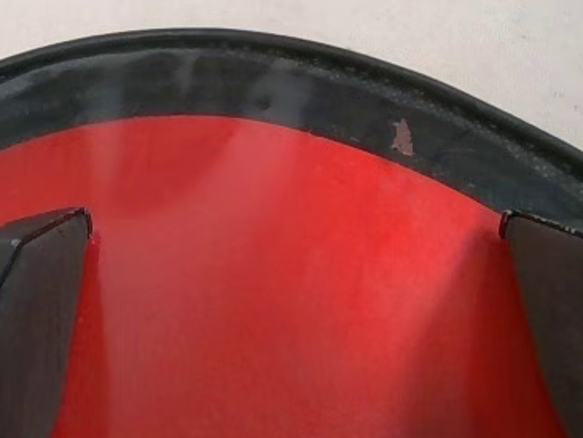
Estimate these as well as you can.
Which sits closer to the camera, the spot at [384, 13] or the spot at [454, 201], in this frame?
the spot at [454, 201]
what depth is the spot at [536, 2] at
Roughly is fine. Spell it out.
fourteen centimetres
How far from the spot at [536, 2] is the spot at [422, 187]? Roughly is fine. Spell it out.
six centimetres
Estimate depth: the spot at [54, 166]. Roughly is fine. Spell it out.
eleven centimetres
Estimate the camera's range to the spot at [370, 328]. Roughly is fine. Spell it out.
ten centimetres
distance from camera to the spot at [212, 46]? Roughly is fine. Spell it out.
thirteen centimetres
